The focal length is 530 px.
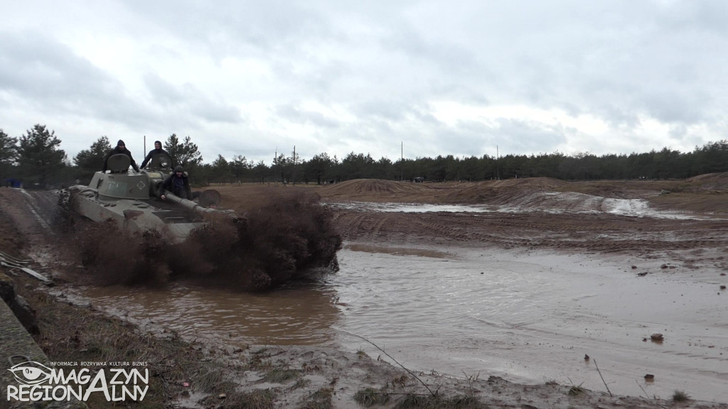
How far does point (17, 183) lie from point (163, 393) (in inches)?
1382

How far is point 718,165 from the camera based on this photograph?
47062 mm

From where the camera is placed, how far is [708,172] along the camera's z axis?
157 ft

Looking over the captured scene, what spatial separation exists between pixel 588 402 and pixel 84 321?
547 centimetres

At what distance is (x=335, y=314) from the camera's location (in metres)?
8.05

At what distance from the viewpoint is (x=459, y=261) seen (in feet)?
43.4

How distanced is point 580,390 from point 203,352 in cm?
375

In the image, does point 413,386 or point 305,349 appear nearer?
point 413,386

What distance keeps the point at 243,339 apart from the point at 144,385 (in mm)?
2469

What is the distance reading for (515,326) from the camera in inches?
279

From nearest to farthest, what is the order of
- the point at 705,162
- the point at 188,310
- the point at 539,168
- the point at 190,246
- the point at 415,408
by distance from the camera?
the point at 415,408 < the point at 188,310 < the point at 190,246 < the point at 705,162 < the point at 539,168

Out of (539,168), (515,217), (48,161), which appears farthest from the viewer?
(539,168)

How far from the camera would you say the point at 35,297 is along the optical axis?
755 cm

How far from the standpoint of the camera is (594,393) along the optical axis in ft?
14.4

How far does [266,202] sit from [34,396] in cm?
787

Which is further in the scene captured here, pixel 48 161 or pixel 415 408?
pixel 48 161

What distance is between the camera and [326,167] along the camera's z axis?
63094 mm

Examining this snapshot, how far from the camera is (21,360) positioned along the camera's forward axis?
3477 millimetres

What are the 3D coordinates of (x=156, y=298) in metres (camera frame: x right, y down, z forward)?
(-3.52, 1.60, 9.05)

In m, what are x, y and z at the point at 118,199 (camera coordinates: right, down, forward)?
(-5.75, -0.12, 12.48)

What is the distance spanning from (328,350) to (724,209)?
21241mm

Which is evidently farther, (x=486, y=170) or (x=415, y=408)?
(x=486, y=170)

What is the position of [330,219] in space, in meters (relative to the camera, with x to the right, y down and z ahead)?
(-0.75, 0.34, 11.75)
